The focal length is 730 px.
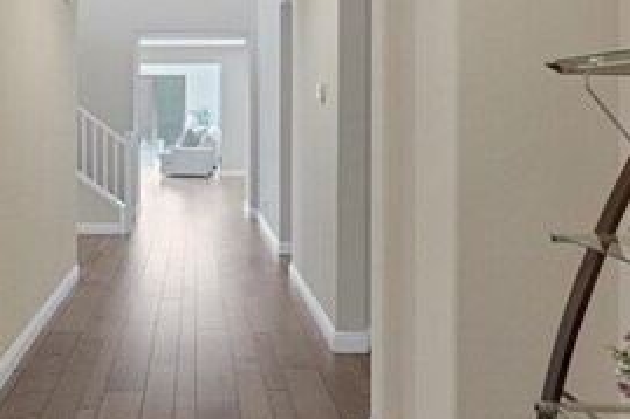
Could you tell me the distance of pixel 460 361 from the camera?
2303 mm

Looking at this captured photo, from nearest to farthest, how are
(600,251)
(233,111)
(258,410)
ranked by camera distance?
1. (600,251)
2. (258,410)
3. (233,111)

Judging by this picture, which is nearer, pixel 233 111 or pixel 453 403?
pixel 453 403

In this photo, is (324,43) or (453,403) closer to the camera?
(453,403)

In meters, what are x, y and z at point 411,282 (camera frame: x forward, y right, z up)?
(2.69, 0.31, -0.24)

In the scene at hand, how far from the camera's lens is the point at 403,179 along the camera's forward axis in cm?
267

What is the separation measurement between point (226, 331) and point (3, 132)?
1814 millimetres

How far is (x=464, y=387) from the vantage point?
231cm

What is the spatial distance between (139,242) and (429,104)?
5.08m

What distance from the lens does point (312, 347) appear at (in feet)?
13.8

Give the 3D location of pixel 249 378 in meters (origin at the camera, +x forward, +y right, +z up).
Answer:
(3.69, -0.34, -0.81)

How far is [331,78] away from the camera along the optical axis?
13.4 feet

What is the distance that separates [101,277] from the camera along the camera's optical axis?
5.56 m

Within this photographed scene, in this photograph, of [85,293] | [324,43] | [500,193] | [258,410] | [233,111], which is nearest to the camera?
[500,193]

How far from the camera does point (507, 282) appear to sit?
2290 millimetres

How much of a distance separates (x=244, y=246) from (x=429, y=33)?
4.81 metres

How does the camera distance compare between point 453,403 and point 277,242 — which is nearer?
point 453,403

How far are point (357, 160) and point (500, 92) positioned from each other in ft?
6.11

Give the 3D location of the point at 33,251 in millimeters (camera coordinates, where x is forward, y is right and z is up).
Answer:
(4051, -1609, -247)

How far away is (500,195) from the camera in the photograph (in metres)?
2.24

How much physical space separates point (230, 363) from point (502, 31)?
2.33m

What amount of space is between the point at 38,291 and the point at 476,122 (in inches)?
117

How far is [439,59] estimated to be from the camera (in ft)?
7.53
